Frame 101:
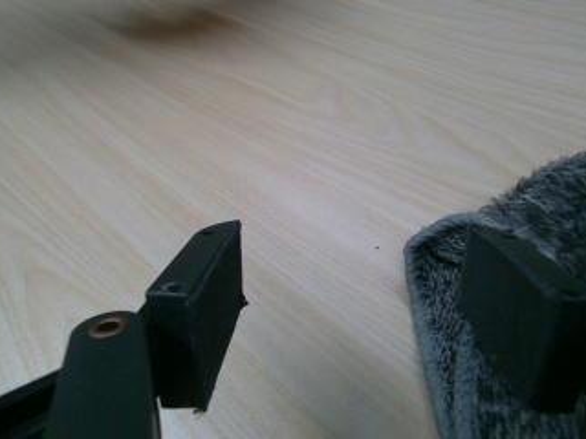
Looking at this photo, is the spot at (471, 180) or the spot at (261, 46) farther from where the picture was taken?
The spot at (261, 46)
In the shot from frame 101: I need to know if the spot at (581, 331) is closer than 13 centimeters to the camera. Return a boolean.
True
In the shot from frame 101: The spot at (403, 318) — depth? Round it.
About 14 centimeters
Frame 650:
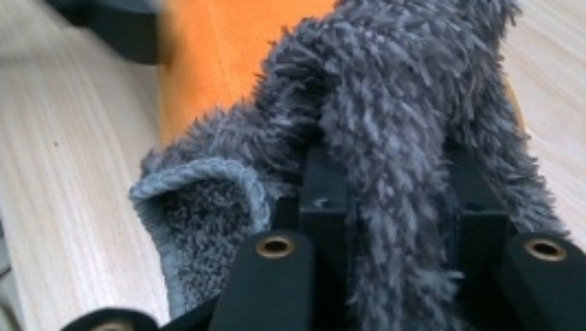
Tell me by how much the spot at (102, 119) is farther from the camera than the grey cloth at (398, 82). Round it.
About 18 centimeters
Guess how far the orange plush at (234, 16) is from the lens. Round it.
About 11 centimeters
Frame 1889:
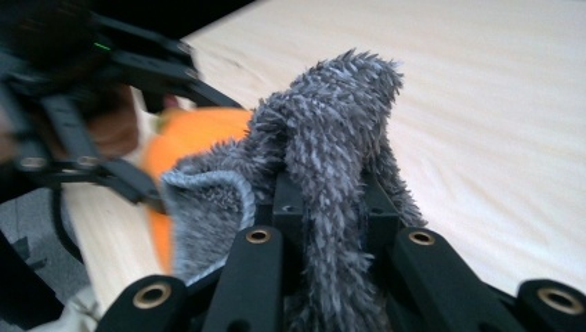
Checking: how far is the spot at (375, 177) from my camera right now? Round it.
About 9 centimeters
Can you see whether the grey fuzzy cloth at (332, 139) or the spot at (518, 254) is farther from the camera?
The spot at (518, 254)
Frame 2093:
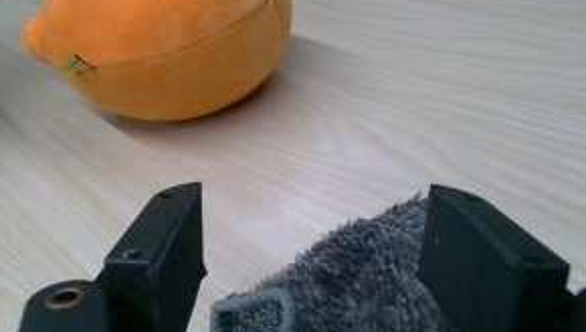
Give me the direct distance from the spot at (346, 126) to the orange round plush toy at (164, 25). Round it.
About 11 centimeters
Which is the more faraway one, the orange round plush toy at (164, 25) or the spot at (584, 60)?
The spot at (584, 60)
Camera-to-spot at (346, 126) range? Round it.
About 25 centimeters
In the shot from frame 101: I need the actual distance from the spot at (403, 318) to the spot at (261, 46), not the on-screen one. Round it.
About 22 centimeters
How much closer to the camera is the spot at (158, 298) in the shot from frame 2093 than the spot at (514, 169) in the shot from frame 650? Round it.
2 centimeters
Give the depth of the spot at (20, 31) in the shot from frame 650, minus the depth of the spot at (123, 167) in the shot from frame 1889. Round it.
17 centimeters
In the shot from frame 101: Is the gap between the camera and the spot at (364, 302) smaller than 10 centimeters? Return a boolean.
False
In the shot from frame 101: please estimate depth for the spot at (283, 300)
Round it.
About 15 centimeters
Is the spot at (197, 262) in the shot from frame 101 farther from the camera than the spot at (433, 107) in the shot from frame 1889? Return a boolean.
False
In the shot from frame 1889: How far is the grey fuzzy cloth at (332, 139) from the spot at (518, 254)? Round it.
About 17 centimeters
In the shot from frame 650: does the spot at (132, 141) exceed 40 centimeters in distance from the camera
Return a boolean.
False
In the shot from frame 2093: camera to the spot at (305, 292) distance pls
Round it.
About 15 centimeters
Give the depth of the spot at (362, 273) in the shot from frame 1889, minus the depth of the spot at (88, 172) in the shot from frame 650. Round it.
-17 centimeters
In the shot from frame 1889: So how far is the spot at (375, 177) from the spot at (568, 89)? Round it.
About 29 centimeters
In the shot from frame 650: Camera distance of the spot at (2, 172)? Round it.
About 25 centimeters
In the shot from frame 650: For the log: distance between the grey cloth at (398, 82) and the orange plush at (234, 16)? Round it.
About 5 centimeters
